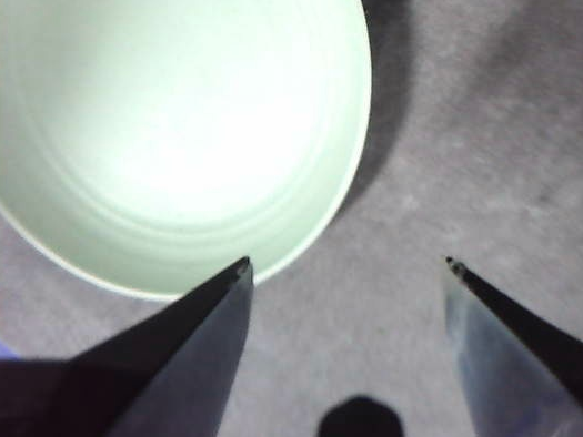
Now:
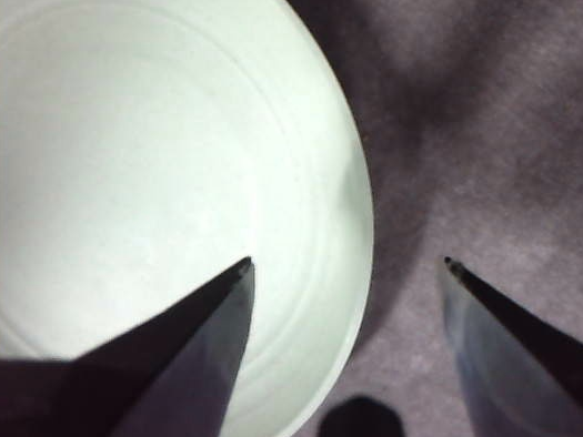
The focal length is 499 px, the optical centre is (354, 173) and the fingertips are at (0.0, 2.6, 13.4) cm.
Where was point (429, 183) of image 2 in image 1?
[418, 48]
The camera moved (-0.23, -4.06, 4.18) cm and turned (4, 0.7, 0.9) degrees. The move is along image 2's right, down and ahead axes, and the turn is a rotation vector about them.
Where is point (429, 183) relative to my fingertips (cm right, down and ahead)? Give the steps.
In image 1: (418, 48)
Lens distortion: small
Without the rotation = (418, 48) rotated by (-4, -0.7, -0.9) degrees = (409, 84)
Shift in y = 84 - 183 = -99 px
Pixels from centre = 84 - 173 = -89 px
Depth = (focal length * move down - pixels from centre * move ahead) / shift = (499 * (-4.06) - (-89) * 4.18) / (-99) = (-2025.94 - (-372.02)) / (-99) = -1653.92 / (-99) = 16.7 cm
Right of the camera = (x - centre x) * depth / focal length = (429 - 354) * 16.7 / 499 = 2.5 cm
Down from the camera = (y - centre y) * depth / focal length = (183 - 173) * 16.7 / 499 = 0.3 cm
Offset = (right, down, depth) - fingertips = (2.5, 0.3, 16.7) - (0.0, 2.6, 13.4) = (2.5, -2.3, 3.3) cm
Between the fingers? no
